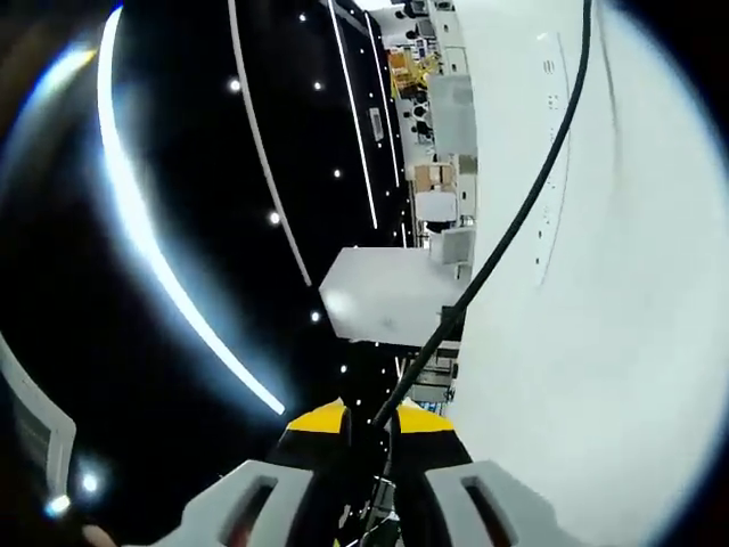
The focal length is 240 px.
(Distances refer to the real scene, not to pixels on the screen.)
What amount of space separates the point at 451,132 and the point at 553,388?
128.6cm

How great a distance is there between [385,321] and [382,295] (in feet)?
1.40

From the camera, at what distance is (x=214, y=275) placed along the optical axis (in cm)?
204.4

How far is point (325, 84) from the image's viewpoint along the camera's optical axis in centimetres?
295.9

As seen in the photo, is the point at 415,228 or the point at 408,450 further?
the point at 415,228

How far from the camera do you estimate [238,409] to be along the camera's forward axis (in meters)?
2.31

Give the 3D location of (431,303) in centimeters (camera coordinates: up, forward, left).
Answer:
(-17.2, 287.1, -77.5)

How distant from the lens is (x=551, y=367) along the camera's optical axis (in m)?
0.27

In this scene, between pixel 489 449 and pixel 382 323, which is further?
pixel 382 323

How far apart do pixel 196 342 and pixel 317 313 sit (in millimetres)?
2029

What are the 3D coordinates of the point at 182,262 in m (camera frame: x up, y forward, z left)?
(0.240, 1.669, 1.642)

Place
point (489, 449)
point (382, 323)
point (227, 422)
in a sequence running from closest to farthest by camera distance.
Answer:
point (489, 449), point (227, 422), point (382, 323)

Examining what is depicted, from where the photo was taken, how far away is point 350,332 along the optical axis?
3560 millimetres

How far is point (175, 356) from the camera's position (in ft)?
5.33

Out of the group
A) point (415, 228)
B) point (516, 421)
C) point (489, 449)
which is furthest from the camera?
point (415, 228)

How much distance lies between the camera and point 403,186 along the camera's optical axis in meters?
5.63

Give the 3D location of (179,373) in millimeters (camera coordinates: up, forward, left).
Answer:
(-779, 1636, 1755)

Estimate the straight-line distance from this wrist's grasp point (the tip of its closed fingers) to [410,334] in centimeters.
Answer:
320.8

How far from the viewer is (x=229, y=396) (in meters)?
2.20

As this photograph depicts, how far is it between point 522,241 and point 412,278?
8.414 feet

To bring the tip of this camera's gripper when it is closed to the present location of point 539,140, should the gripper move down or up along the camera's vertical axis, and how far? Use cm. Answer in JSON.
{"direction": "up", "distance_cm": 32.4}

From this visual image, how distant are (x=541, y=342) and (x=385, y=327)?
300.7cm

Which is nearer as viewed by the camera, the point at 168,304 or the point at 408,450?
the point at 408,450

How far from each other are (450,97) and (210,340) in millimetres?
2248

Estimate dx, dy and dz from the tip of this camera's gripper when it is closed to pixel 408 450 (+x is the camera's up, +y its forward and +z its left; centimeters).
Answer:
(-0.3, -5.5, -0.4)

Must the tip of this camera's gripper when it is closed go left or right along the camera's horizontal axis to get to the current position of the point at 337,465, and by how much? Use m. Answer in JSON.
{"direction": "left", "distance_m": 0.021}

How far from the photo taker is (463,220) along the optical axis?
84.52 inches
